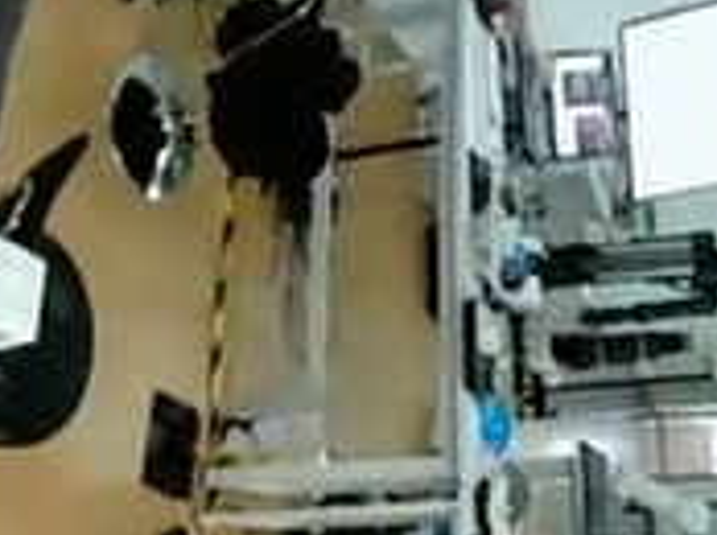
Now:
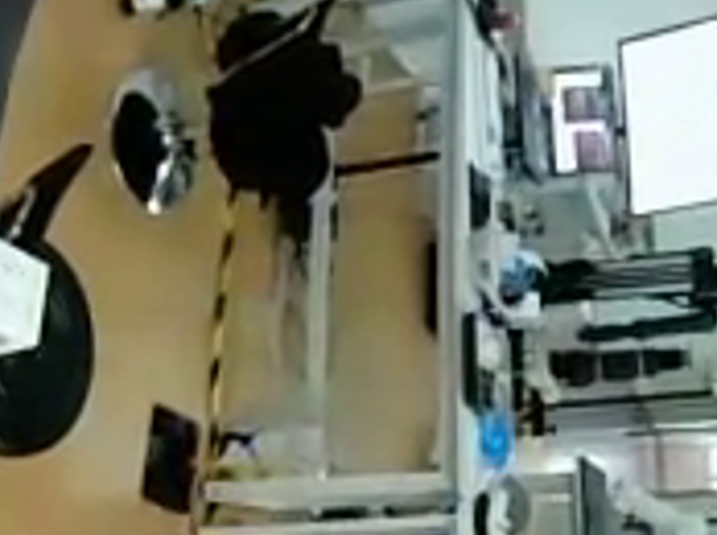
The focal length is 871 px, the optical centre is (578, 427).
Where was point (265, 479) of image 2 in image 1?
[266, 465]
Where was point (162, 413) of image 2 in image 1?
[163, 400]
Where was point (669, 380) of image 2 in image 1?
[671, 364]
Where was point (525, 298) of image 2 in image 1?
[526, 282]
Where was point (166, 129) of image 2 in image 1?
[166, 116]
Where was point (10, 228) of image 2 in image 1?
[7, 221]
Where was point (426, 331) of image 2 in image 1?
[427, 315]
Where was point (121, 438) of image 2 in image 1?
[121, 426]
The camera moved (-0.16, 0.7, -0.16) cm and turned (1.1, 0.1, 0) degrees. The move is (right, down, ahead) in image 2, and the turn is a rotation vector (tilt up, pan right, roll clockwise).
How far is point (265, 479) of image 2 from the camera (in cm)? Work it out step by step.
Same point in image 1: (266, 465)
Lens distortion: too large to triangulate
Estimated depth ≈ 214.0 cm
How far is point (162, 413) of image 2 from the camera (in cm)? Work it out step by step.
Same point in image 1: (163, 400)
Lens distortion: too large to triangulate
Estimated depth ≈ 196.8 cm
